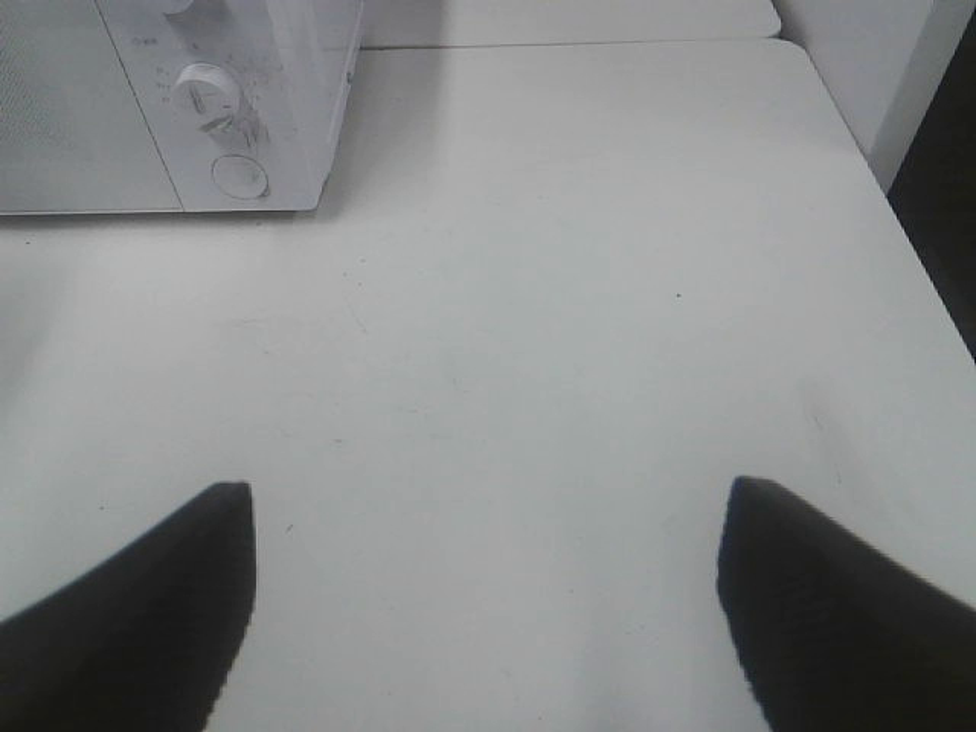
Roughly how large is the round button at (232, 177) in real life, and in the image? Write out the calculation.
Real size ≈ 3.6 cm
Endpoints: (212, 177), (267, 177)
Apparent size = 267 − 212 = 55 px
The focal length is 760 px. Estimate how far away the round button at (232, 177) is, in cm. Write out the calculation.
Distance from the camera = focal length × real size / apparent size = 760 × 3.6 / 55 = 49.7 cm
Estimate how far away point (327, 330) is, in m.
0.473
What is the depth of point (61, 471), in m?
0.413
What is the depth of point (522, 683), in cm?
33.5
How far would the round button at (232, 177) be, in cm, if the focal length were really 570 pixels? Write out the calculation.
Distance from the camera = focal length × real size / apparent size = 570 × 3.6 / 55 = 37.3 cm
